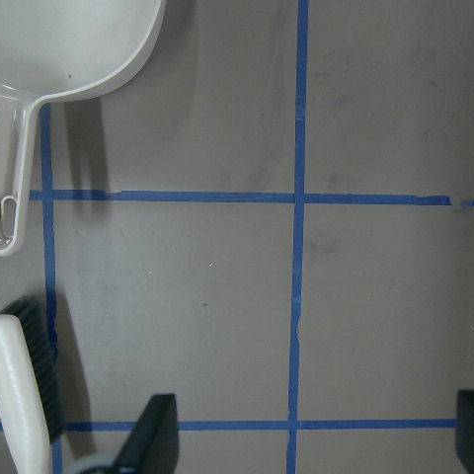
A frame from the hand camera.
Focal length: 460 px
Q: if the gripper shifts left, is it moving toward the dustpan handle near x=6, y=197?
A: Yes.
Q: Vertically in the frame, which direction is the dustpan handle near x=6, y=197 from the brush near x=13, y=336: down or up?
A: Up.
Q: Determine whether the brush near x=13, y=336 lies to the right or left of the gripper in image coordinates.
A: Left.
